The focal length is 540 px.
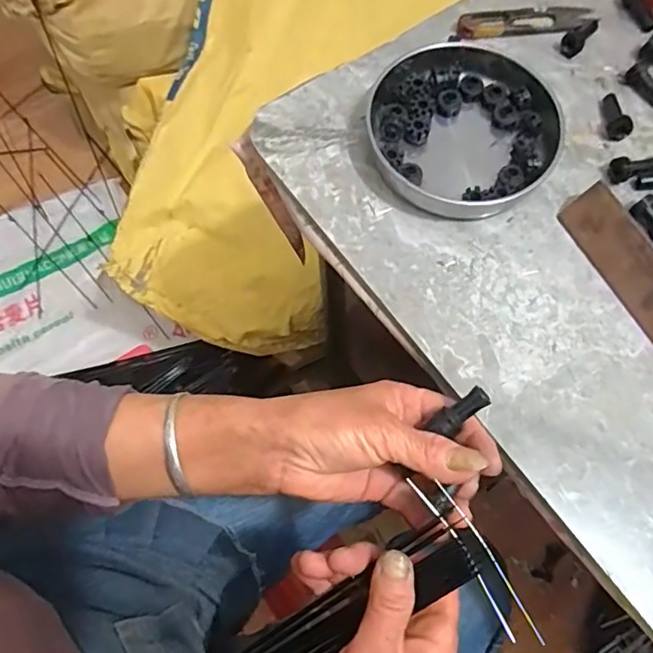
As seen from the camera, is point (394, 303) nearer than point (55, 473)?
No

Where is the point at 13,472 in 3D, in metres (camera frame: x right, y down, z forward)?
(-0.164, 0.078, 0.293)

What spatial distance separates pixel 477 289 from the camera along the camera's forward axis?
0.38 metres

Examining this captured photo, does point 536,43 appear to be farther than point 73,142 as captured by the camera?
No

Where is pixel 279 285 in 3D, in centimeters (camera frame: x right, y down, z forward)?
(-7.2, -6.1, 88.4)

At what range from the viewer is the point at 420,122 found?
16.78 inches

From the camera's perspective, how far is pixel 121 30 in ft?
3.30

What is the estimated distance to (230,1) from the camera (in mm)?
981

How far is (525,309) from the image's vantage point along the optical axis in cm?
37.1

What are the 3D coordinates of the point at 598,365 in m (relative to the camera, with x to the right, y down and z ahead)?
(0.186, 0.027, 0.353)

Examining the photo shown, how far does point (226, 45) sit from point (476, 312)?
80.6 centimetres

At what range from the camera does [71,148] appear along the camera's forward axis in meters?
1.51

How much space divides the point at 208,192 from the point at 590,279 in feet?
2.25

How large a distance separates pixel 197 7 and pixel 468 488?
0.99 metres

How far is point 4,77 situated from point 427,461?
2083mm

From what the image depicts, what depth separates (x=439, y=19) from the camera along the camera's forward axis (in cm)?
48.4

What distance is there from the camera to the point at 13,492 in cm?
30.0

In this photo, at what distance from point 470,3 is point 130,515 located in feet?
1.74

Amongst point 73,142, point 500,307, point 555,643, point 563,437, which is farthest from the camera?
point 73,142

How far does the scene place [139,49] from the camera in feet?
3.38

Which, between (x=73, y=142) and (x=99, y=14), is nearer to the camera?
(x=99, y=14)

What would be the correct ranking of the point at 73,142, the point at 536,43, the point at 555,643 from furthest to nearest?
the point at 73,142, the point at 555,643, the point at 536,43

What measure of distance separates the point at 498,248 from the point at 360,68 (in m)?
0.19
